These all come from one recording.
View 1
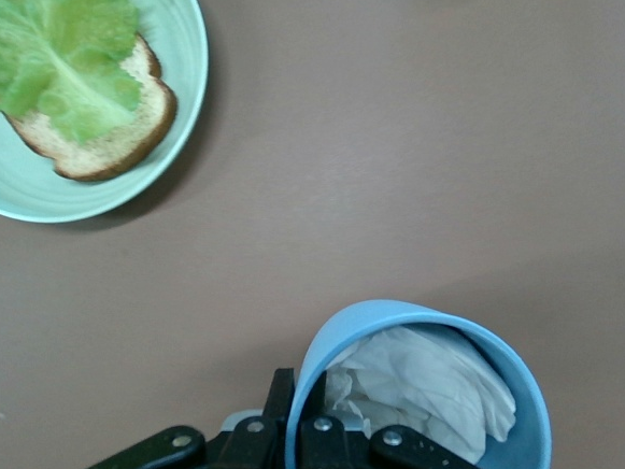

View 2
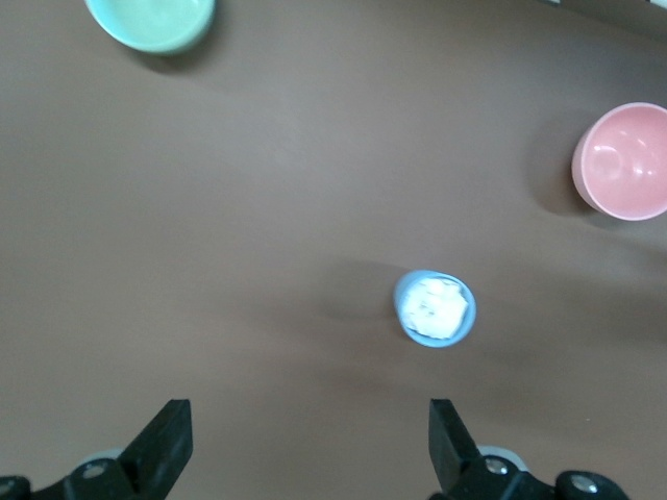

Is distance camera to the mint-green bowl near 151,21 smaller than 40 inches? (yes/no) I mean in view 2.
yes

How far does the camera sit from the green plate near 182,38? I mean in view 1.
11 inches

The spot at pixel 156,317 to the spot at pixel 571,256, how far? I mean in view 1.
11 inches

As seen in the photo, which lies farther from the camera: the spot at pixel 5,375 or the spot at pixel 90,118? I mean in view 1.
the spot at pixel 5,375

